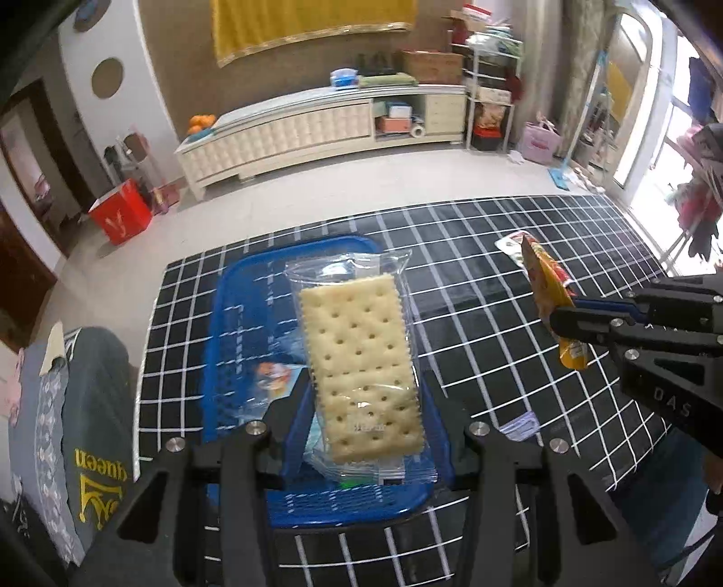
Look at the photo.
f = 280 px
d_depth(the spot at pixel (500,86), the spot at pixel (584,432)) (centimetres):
88
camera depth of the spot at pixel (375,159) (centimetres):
146
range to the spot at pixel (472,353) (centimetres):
34
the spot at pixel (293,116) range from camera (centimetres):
119
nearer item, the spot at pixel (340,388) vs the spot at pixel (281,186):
spot at pixel (340,388)
